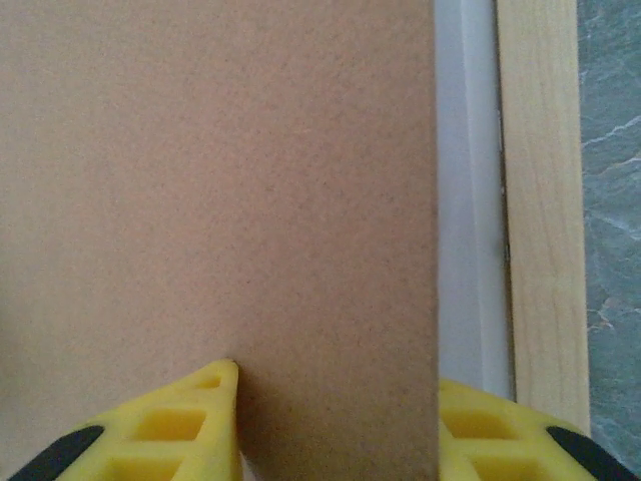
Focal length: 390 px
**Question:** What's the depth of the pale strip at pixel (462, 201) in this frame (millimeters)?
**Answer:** 127 millimeters.

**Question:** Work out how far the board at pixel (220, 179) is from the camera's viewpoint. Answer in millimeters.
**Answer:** 84 millimeters.

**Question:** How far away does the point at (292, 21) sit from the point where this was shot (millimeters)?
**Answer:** 67 millimeters.

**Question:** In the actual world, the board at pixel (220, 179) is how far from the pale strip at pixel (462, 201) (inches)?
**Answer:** 3 inches.

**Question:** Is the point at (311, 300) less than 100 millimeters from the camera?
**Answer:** Yep.

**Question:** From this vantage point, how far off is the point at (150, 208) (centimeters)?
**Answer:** 10 centimeters.

